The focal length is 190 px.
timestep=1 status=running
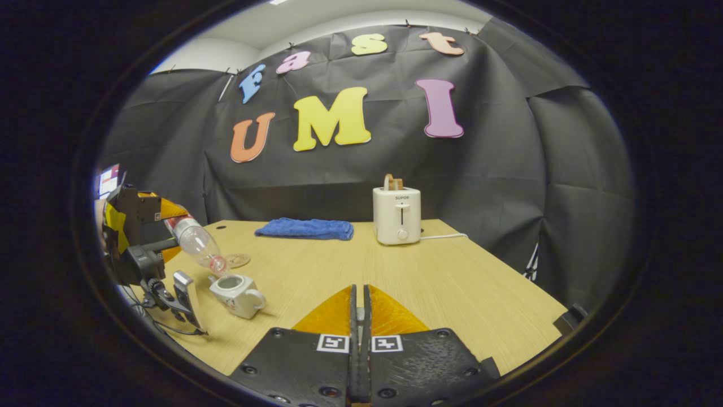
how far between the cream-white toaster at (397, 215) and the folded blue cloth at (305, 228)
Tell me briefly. roughly 330 mm
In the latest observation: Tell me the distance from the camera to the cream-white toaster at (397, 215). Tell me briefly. Maybe 471 mm.
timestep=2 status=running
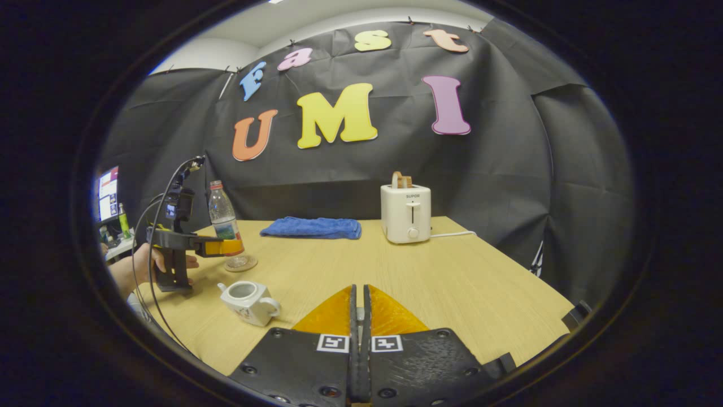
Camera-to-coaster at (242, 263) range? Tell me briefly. 346 mm or so.
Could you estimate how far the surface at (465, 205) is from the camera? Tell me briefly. Depth: 634 mm.
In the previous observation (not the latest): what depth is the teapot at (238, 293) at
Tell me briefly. 163 mm from the camera.
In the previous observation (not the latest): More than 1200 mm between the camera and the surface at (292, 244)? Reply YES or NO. NO.
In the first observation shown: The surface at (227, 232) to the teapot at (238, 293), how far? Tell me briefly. They're about 617 mm apart.
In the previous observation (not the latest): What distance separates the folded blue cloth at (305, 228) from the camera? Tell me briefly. Estimated at 605 mm.
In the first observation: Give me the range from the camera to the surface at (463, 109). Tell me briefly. Looks like 524 mm.
